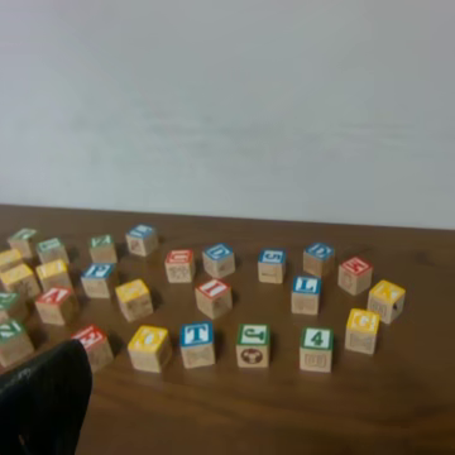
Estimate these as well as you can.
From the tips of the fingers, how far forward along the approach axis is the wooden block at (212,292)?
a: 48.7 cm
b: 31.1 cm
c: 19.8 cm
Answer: b
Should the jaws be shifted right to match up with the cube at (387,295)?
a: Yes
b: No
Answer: a
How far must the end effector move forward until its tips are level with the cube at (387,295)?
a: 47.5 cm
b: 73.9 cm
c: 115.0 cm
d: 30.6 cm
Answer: d
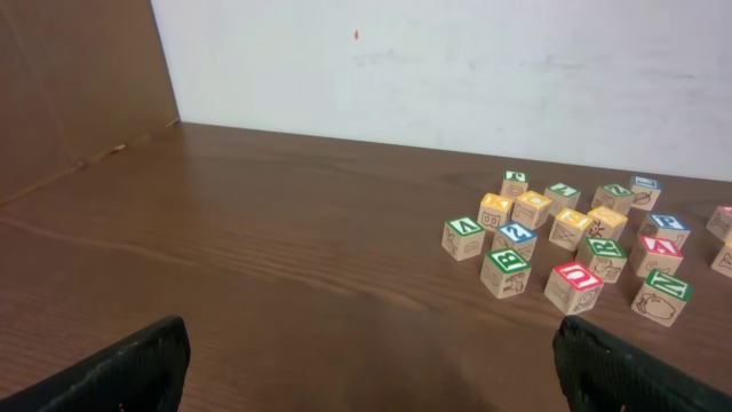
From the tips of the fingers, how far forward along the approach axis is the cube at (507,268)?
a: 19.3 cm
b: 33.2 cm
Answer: a
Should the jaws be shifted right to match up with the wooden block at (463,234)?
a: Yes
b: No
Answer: a
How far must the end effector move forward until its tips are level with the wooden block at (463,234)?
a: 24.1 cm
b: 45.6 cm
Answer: a
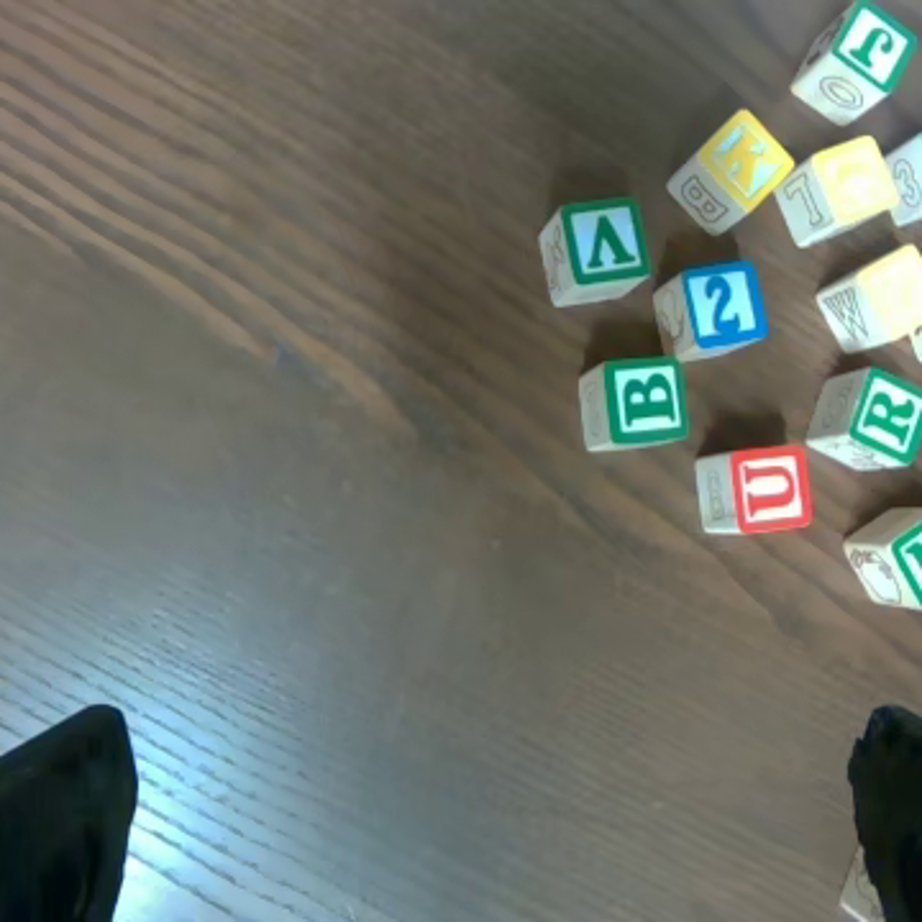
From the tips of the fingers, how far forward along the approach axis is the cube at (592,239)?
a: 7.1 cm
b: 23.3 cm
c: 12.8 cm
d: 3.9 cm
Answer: b
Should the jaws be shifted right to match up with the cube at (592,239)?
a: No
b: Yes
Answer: b
